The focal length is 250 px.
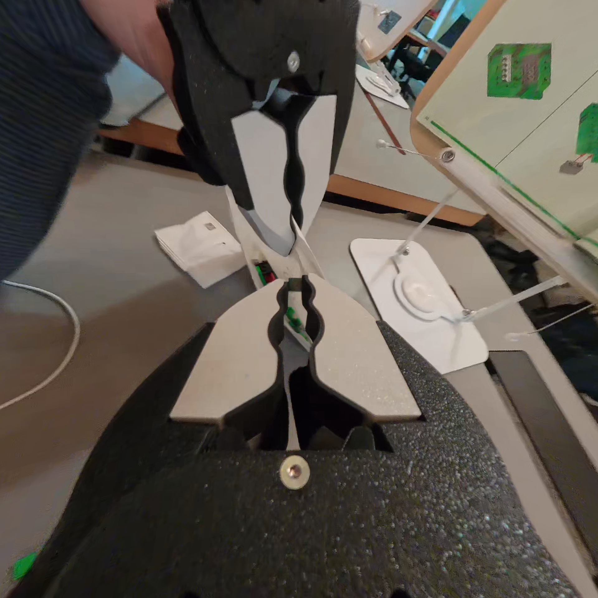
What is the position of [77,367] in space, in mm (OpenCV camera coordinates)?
(-174, 54, 196)

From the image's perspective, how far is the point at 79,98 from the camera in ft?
0.414

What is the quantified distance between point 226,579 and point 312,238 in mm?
362

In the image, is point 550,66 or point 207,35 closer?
point 207,35

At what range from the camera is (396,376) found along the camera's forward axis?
0.243 feet

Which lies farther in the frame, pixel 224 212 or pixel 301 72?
pixel 224 212

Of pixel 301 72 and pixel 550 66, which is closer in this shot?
pixel 301 72

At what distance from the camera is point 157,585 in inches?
1.47

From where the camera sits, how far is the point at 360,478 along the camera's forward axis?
4.9 cm

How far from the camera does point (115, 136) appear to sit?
307mm

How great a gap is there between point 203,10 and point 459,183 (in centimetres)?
27.3

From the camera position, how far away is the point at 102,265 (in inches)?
9.64

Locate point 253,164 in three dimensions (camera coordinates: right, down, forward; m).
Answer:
(-0.021, -0.063, 0.117)

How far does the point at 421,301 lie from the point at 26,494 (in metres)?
0.423

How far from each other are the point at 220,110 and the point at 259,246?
9.1 cm

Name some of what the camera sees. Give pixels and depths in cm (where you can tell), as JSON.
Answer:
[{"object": "white cable", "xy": [77, 326]}, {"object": "small dark-green brick", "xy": [295, 282], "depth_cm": 14.7}, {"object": "folded white bag", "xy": [197, 246], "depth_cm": 28.8}, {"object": "open instruction booklet", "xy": [517, 113], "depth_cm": 22.5}]

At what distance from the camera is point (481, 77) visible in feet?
0.768

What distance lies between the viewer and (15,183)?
0.134 metres
